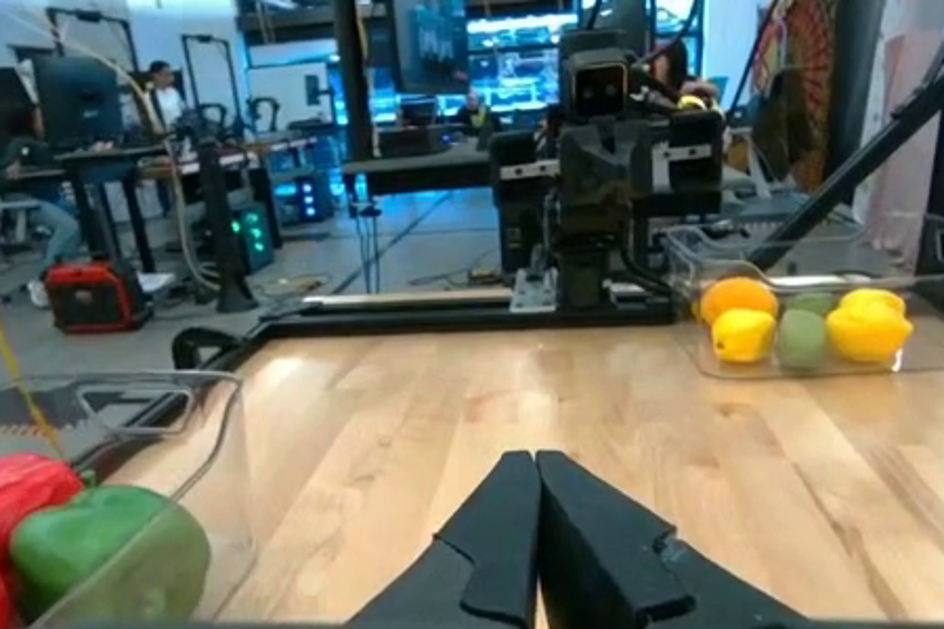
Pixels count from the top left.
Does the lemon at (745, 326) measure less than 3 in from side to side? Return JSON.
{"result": true}
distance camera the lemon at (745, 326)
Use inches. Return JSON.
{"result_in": 23.7}
